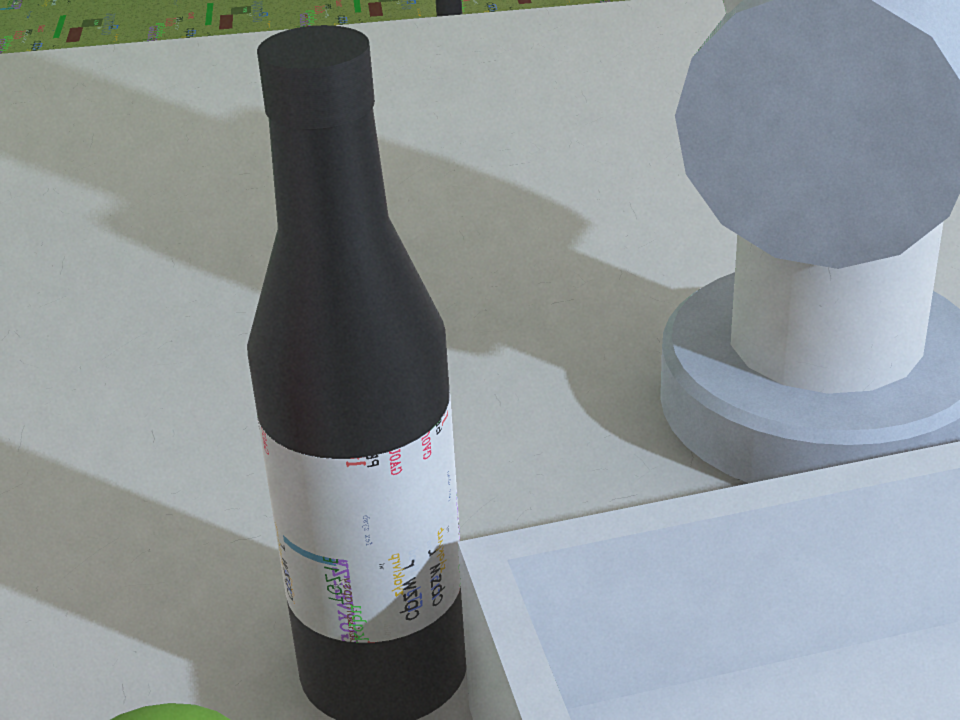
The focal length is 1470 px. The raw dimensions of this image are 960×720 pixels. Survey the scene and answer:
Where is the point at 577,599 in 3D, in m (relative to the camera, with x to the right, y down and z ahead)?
(0.031, 0.076, 0.468)

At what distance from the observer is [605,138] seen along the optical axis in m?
0.862

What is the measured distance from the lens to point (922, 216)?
50.8cm

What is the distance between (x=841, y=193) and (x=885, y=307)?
67mm

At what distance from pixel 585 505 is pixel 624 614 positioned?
11.3cm

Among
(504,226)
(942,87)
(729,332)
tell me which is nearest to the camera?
(942,87)

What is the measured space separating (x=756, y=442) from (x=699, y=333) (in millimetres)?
67

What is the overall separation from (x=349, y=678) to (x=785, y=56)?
255mm

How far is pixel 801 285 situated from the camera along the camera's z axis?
0.561 metres

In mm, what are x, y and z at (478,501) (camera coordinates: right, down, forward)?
(-1, 57, 592)

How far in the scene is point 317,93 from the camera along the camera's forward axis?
382 millimetres

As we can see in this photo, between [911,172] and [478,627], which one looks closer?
[478,627]

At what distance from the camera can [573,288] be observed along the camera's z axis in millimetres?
724

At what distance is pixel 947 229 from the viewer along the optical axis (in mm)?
756

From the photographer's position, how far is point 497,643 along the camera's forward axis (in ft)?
1.384

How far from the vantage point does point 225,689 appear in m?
0.513

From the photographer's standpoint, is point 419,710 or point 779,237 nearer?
point 419,710
